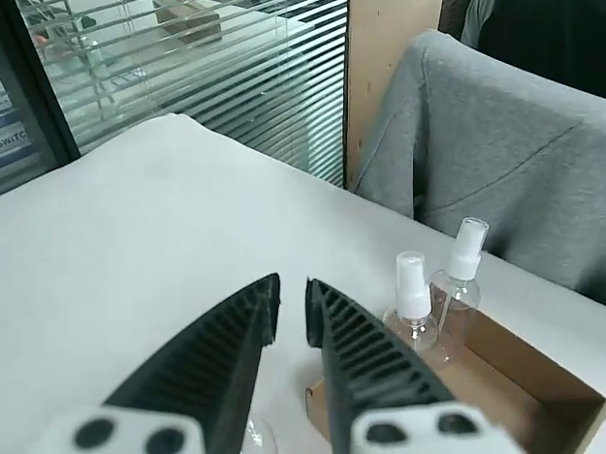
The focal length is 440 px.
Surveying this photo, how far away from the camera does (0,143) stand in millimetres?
595

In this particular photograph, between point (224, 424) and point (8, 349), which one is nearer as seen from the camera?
point (224, 424)

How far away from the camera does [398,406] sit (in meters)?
0.081

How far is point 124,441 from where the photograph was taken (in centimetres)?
7.0

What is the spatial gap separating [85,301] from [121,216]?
12.7 cm

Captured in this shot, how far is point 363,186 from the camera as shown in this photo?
54.4 cm

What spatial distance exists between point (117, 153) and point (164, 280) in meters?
0.272

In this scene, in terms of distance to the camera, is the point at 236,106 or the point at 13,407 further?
the point at 236,106

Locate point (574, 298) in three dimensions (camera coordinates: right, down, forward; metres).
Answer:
(0.258, 0.068, 0.411)

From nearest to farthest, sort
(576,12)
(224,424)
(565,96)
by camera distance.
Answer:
(224,424) → (565,96) → (576,12)

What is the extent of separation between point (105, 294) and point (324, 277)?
0.222m

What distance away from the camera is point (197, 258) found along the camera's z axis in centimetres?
47.9

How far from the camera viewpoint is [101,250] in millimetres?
496

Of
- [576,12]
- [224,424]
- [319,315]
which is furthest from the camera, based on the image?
[576,12]

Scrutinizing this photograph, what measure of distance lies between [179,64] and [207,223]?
14.67 inches

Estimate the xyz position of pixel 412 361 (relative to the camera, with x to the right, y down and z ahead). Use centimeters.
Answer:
(2.3, 2.9, 9.3)

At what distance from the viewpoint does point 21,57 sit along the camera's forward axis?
1.847 feet

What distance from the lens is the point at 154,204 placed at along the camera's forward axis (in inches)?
21.63

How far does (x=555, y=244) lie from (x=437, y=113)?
0.162 metres

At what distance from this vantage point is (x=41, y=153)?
0.637 metres

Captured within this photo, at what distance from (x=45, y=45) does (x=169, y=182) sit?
0.826 ft

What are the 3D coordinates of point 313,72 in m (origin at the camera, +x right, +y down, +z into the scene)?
(0.025, -0.356, 1.002)

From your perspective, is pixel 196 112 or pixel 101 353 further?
pixel 196 112
